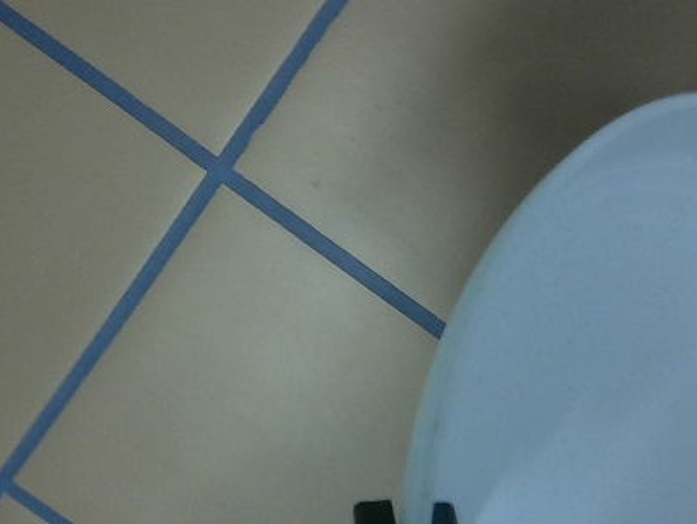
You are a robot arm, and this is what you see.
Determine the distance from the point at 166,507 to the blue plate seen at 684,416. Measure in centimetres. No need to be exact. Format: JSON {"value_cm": 32}
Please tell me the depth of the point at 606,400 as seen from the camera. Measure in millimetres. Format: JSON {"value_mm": 216}
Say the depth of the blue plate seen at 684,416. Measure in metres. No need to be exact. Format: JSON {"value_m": 0.23}
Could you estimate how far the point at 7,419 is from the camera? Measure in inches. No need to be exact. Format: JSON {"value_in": 18}
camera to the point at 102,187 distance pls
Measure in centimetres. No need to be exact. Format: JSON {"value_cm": 42}
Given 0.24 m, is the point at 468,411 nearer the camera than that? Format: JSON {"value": true}
